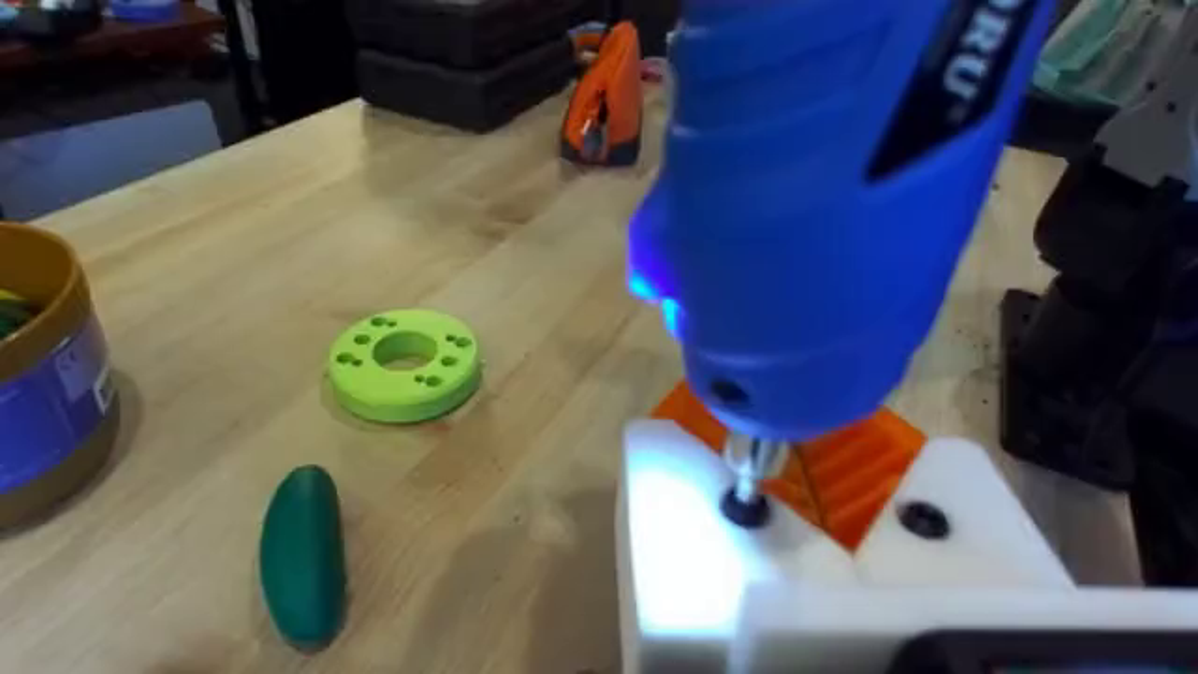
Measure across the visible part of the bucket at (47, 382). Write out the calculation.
True span ≈ 12.8 cm
Edge pixels: (60, 238), (60, 502)
Apparent span = 502 - 238 = 264 px
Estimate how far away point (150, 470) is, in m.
0.350
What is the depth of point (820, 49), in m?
0.099
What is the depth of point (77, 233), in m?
0.521
